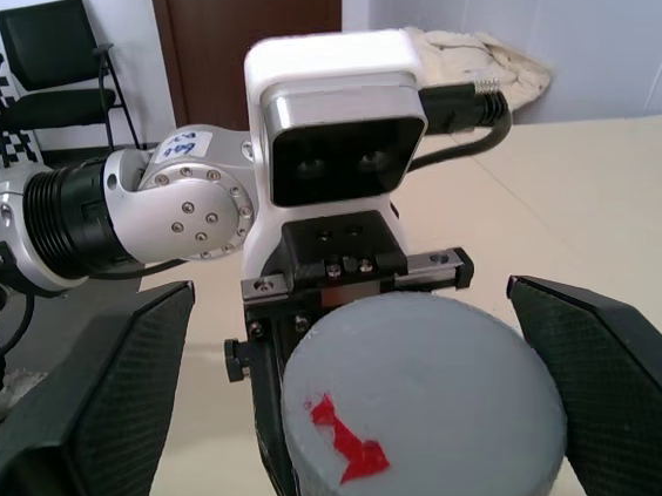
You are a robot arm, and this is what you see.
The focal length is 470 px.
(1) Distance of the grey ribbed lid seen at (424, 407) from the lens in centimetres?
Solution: 7.6 cm
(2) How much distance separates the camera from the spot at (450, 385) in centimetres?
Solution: 8.0 cm
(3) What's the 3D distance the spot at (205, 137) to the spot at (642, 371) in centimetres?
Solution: 19.9 cm
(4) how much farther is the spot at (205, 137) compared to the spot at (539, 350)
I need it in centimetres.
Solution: 13.2 cm
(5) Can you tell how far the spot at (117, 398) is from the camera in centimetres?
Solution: 6.4 cm
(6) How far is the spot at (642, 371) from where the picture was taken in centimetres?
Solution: 6.5 cm
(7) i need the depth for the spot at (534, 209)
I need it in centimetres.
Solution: 51.4 cm
